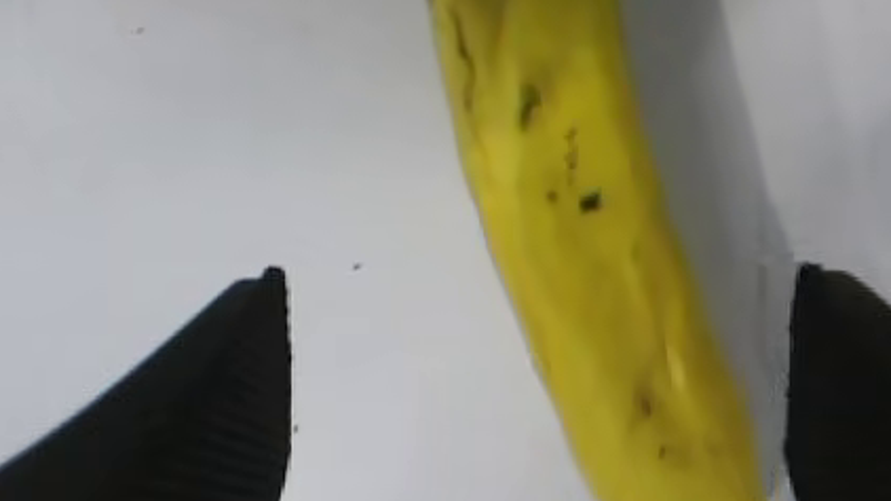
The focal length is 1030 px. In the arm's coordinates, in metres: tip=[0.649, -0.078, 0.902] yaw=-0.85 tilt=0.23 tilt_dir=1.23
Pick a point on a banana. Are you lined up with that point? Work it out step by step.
Banana: pixel (558, 144)
Spot straight below the gripper: (561, 213)
Gap right in the image ≈ -0.001 m
Gap up in the image ≈ 0.011 m
Image right, in the arm's axes = (cos(yaw), sin(yaw)) = (cos(-0.85), sin(-0.85)) = (0.660, -0.751)
Image up, in the arm's axes = (-sin(yaw), cos(yaw)) = (0.751, 0.660)
Move = gap right × image right + gap up × image up = -0.001 × (0.660, -0.751) + 0.011 × (0.751, 0.660) = (0.008, 0.008) m
Target = tip + move = (0.649, -0.078) + (0.008, 0.008) = (0.657, -0.070) m
Distance to move = √(0.008² + 0.008²) = 0.011 m
Lined up (within 0.02 m)? 0.011 < 0.02, so yes
